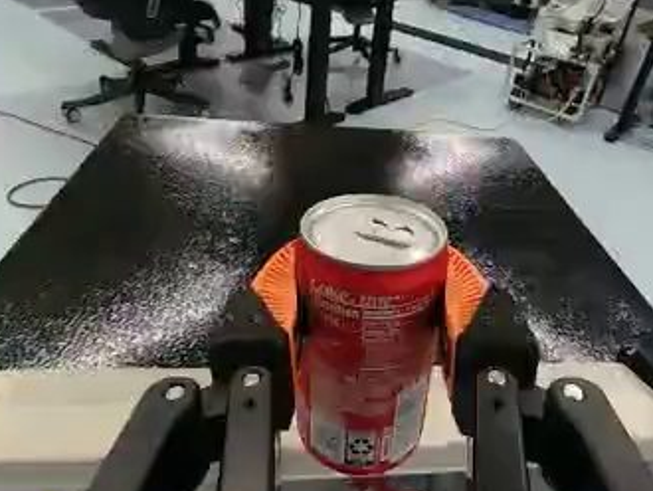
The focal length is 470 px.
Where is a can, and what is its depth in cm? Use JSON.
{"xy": [373, 377], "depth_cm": 18.2}
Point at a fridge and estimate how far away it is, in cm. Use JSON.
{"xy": [97, 286], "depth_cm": 32.5}
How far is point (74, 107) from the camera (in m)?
2.148
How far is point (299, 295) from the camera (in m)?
0.167
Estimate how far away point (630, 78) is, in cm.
306.2
